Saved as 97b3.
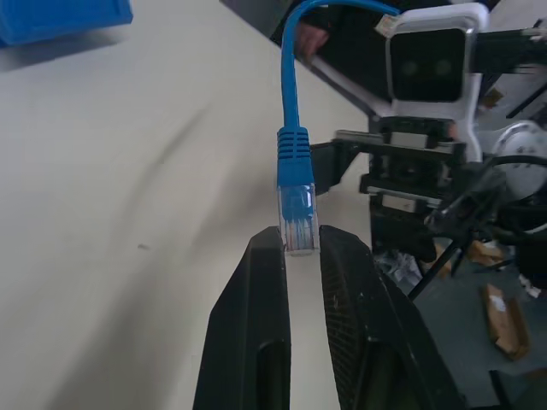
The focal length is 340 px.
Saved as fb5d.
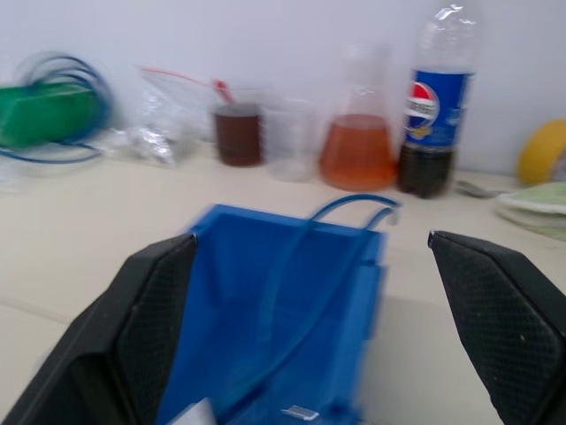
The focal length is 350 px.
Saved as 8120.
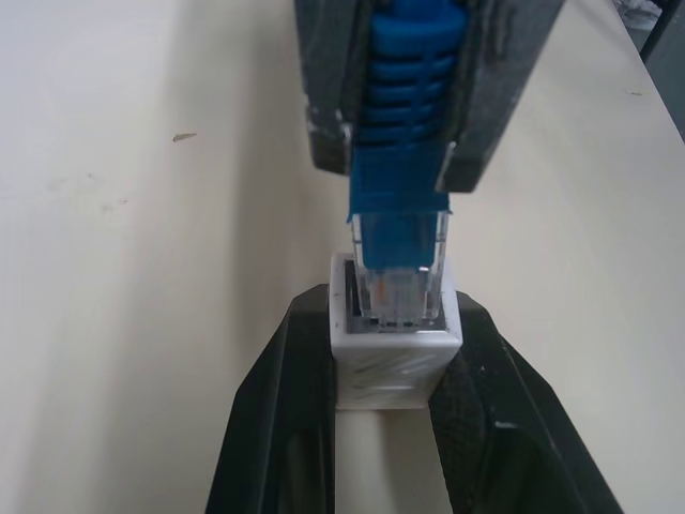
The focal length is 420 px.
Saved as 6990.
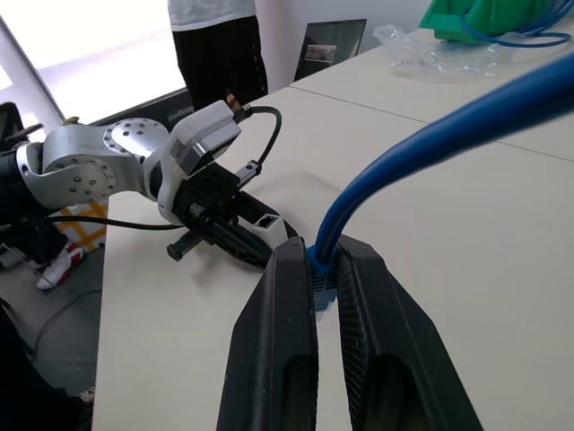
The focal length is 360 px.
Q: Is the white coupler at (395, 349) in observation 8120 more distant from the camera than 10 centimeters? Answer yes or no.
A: no
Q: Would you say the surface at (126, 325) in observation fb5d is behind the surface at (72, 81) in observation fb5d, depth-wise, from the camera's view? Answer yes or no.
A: no
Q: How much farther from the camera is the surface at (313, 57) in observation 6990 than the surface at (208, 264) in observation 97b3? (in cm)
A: 97.7 centimeters
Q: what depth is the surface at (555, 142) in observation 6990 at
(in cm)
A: 30.6 centimeters
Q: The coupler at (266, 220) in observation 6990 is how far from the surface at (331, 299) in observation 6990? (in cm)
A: 17.9 centimeters
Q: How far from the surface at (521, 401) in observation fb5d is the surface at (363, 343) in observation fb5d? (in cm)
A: 10.4 centimeters
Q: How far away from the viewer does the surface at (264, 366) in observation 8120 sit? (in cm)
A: 6.6 centimeters
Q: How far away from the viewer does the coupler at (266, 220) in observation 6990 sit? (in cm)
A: 27.3 centimeters
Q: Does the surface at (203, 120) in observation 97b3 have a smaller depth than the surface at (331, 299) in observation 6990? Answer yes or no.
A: no
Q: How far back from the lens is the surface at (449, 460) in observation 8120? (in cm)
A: 7.0 centimeters
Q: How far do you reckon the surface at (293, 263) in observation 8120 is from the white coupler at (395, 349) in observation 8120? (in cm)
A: 5.2 centimeters
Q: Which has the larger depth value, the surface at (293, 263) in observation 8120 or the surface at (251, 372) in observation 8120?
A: the surface at (293, 263) in observation 8120
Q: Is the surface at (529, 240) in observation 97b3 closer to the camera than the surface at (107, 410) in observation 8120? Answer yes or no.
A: no
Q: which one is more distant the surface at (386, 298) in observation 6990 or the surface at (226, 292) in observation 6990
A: the surface at (226, 292) in observation 6990
